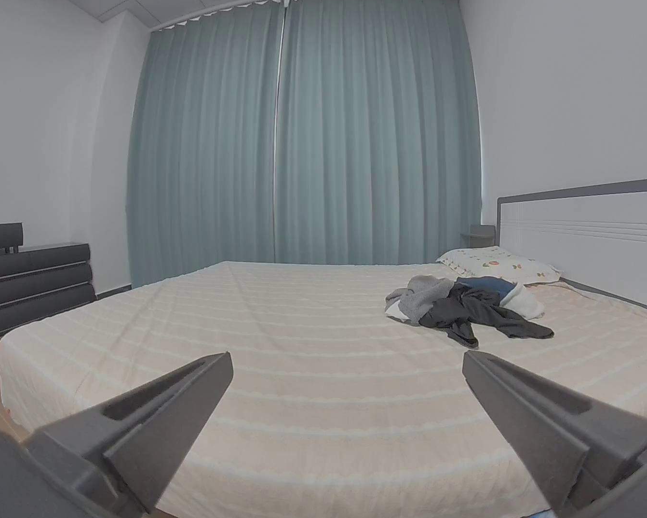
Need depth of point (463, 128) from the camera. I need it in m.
1.68
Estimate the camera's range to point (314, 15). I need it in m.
1.65
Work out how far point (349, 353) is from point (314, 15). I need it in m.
2.64
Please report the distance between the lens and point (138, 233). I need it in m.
2.19
